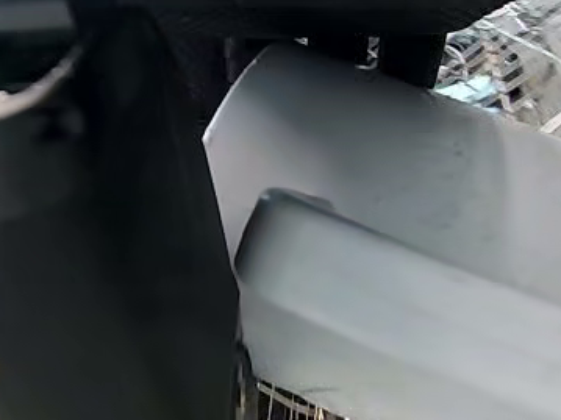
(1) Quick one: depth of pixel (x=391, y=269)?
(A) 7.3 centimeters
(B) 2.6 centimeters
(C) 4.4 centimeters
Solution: A
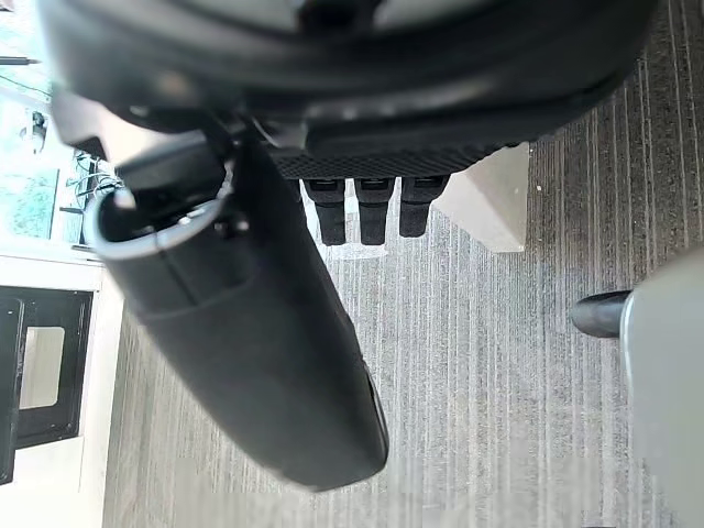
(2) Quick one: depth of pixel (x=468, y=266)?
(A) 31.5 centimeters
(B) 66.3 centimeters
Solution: B
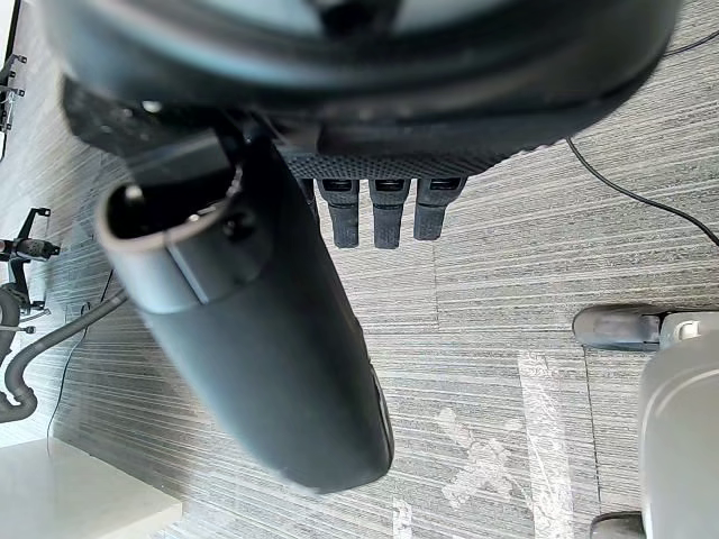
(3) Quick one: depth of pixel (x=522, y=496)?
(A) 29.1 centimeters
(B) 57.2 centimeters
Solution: B
